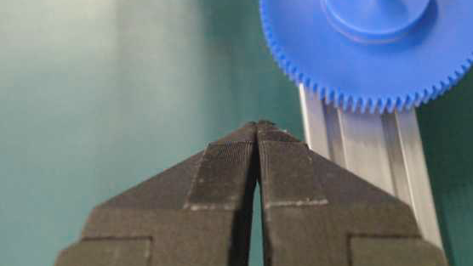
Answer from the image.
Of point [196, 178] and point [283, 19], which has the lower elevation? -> point [283, 19]
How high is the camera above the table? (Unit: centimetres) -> 31
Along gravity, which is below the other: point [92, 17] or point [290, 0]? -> point [92, 17]
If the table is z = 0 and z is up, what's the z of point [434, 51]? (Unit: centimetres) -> 5
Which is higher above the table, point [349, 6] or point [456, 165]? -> point [349, 6]
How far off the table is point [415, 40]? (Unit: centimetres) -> 5
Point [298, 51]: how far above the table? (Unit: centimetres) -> 5
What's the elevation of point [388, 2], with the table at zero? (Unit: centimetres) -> 6
